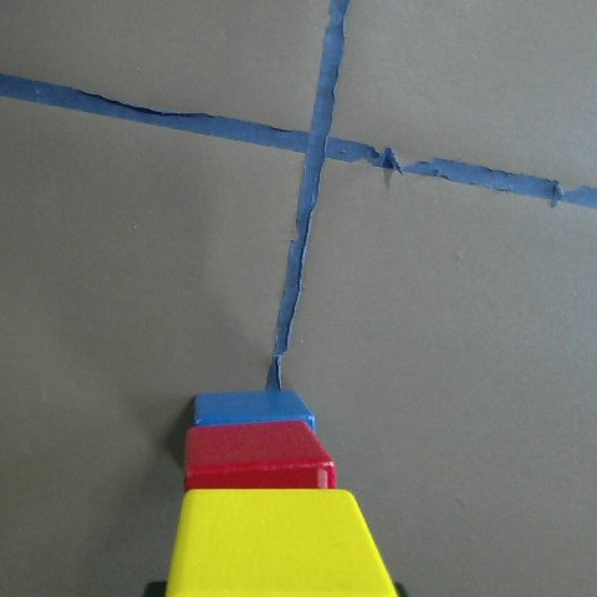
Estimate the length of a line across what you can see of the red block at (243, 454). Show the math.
Real span: about 4.9 cm
Endpoints: (185, 455), (328, 454)
Apparent span = sqrt((328 - 185)^2 + (455 - 454)^2) = 143 px
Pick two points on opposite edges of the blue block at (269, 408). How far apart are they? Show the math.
Real span: about 5.2 cm
Endpoints: (194, 405), (310, 410)
Apparent span = sqrt((310 - 194)^2 + (410 - 405)^2) = 116 px
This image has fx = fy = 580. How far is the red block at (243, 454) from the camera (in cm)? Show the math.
Depth = focal length * real span / apparent span = 580 * 4.9 / 143 = 19.9 cm
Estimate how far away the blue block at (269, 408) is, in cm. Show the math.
Depth = focal length * real span / apparent span = 580 * 5.2 / 116 = 26.0 cm
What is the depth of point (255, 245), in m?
0.28
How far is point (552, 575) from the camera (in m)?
0.30
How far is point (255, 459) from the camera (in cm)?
19.3
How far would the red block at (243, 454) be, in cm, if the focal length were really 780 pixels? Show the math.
Depth = focal length * real span / apparent span = 780 * 4.9 / 143 = 26.7 cm
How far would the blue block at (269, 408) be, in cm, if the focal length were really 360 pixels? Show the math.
Depth = focal length * real span / apparent span = 360 * 5.2 / 116 = 16.1 cm
